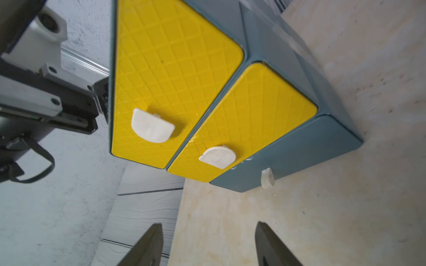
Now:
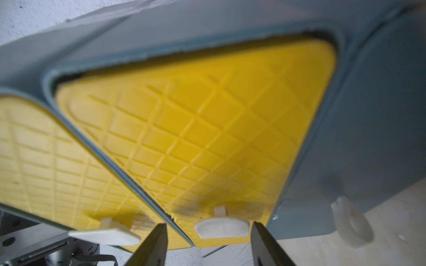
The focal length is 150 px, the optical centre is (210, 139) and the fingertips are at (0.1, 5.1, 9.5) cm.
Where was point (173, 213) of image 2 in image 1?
[197, 136]
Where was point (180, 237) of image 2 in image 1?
[170, 156]
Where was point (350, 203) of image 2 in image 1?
[271, 172]
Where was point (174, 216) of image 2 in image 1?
[194, 138]
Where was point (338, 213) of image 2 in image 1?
[264, 174]
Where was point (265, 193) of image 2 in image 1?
[252, 148]
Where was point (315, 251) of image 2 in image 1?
[224, 203]
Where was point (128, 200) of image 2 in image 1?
[194, 113]
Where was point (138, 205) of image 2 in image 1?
[192, 118]
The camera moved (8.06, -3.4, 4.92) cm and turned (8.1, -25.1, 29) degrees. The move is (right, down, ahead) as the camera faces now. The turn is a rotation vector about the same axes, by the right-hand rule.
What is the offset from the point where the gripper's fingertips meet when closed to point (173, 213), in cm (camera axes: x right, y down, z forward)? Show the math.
Match in image 1: (197, 136)
Lens distortion: small
Corrected for the turn = (197, 136) rotated by (-8.1, 25.1, -29) degrees = (268, 147)
Shift in x = 268 - 173 = 95 px
Pixels from centre = 268 - 210 = 58 px
Depth = (focal length * move right - pixels from centre * move ahead) / shift = (150 * 8.06 - 58 * 4.92) / 95 = (1209 - 285.36) / 95 = 923.64 / 95 = 9.7 cm
Right of the camera ≈ -2.4 cm
Down from the camera ≈ 4.5 cm
Offset = (right, down, depth) - fingertips = (-2.4, 4.5, 9.7) - (0.1, 5.1, 9.5) = (-2.5, -0.6, 0.2) cm
Is that point where the fingertips would close? maybe
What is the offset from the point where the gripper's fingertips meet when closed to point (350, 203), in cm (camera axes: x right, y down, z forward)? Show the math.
Match in image 1: (271, 172)
Lens distortion: small
Corrected for the turn = (271, 172) rotated by (-8.1, 25.1, -29) degrees = (394, 142)
Shift in y = 142 - 203 = -61 px
Pixels from centre = 142 - 139 = 3 px
Depth = (focal length * move down - pixels from centre * move ahead) / shift = (150 * (-3.4) - 3 * 4.92) / (-61) = (-510 - 14.76) / (-61) = -524.76 / (-61) = 8.6 cm
Right of the camera ≈ 8.1 cm
Down from the camera ≈ 3.4 cm
Offset = (right, down, depth) - fingertips = (8.1, 3.4, 8.6) - (0.1, 5.1, 9.5) = (8.0, -1.7, -0.9) cm
Is that point where the fingertips would close? no
